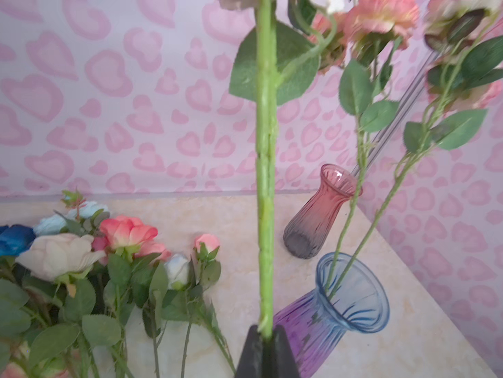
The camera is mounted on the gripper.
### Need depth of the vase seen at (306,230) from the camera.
The depth is 55 cm.

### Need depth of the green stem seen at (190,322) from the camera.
The depth is 40 cm.

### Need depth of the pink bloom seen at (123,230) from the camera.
The depth is 39 cm.

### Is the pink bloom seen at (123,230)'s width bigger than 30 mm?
Yes

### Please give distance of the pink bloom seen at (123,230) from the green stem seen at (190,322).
Just about 18 cm.

